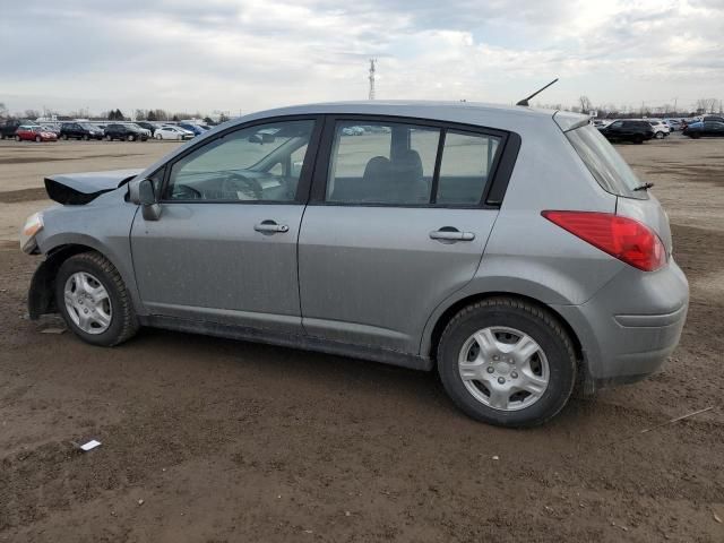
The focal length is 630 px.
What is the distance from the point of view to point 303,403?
12.5 ft

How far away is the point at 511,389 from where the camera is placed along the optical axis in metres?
3.39

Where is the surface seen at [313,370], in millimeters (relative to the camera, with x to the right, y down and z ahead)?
(-329, 677, 4285)

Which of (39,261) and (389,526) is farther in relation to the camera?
(39,261)

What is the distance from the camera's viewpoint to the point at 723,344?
15.5ft

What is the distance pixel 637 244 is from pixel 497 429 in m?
1.24

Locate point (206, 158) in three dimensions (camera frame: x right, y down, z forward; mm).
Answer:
(-1033, -747, 4160)

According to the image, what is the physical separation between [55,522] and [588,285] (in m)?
2.69

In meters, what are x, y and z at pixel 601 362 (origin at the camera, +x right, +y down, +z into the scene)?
(1.23, 0.47, 3.23)

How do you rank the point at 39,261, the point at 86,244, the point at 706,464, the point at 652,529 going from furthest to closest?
the point at 39,261
the point at 86,244
the point at 706,464
the point at 652,529

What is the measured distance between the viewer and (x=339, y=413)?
144 inches

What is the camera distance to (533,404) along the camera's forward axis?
3373 millimetres

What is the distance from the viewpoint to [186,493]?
2.88 meters

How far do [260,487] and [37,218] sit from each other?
3.03 metres

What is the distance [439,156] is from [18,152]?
3895 centimetres

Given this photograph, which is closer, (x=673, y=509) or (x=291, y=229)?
(x=673, y=509)

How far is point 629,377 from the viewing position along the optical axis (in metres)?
3.28

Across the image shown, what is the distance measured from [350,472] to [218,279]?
163 centimetres

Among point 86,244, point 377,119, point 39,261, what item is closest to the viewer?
point 377,119

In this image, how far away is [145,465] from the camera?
3109mm

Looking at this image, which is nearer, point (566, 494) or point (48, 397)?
point (566, 494)

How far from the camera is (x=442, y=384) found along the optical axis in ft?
12.3

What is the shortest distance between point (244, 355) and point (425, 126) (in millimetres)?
2119
